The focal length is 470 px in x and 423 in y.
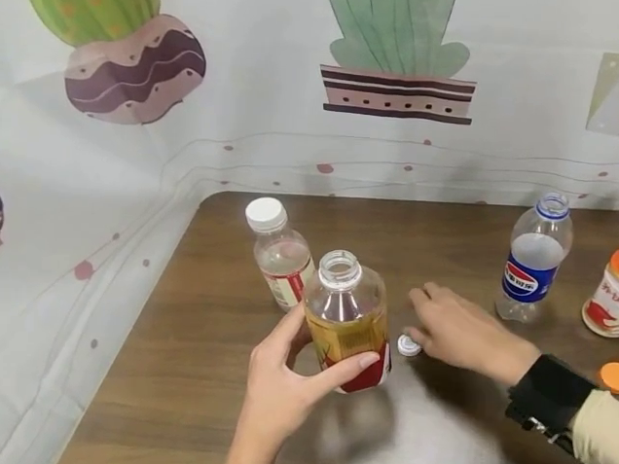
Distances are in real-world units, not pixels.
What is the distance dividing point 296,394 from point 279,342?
0.161 feet

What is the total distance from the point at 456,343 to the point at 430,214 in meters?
0.345

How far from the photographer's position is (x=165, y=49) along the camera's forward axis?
59.8 cm

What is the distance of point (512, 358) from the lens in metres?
0.389

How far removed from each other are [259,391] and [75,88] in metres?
0.426

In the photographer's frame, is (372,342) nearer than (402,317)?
Yes

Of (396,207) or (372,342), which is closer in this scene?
(372,342)

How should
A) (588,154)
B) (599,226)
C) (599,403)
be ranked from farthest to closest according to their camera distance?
(599,226) → (588,154) → (599,403)

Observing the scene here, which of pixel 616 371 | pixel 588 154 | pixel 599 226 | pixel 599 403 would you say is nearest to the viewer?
pixel 599 403

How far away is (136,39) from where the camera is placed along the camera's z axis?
0.557 m

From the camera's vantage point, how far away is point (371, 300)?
35.5cm

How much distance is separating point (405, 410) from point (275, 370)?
22.4 centimetres

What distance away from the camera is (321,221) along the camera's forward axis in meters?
0.770

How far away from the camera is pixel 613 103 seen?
0.503 meters

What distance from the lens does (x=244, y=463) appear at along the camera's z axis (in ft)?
1.219

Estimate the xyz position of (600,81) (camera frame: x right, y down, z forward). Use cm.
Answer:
(33.0, -19.5, 48.7)

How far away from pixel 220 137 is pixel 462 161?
0.346 metres

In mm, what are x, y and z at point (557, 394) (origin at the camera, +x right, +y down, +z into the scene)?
(198, 147, 341)

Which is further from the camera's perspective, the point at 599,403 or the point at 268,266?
the point at 268,266

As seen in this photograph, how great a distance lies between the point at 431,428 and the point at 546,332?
20.0cm

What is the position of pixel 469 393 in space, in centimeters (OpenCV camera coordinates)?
(18.9, 21.6, 52.7)

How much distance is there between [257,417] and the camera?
1.227 feet

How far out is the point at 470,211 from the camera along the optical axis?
0.709 metres
